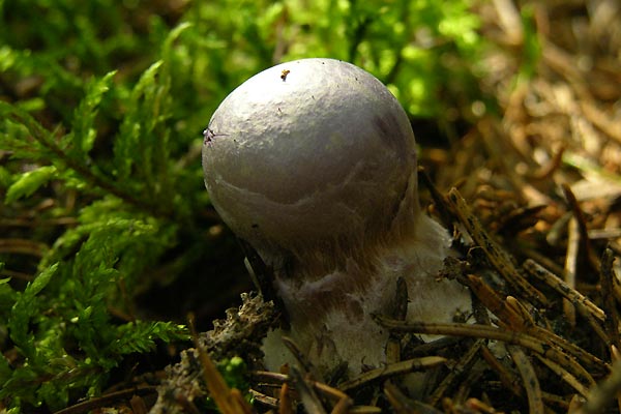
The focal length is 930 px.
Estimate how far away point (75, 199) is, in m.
0.167
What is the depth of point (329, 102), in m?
0.120
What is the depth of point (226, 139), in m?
0.123
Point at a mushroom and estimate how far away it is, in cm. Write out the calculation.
Location: (327, 207)
Edge pixels: (271, 67), (383, 362)
Size in the image = √((383 − 271)² + (362 − 67)²) = 316 px
True size ≈ 4.2 cm
Distance from the camera = focal length × true size / size in the image = 930 × 4.2 / 316 = 12.4 cm
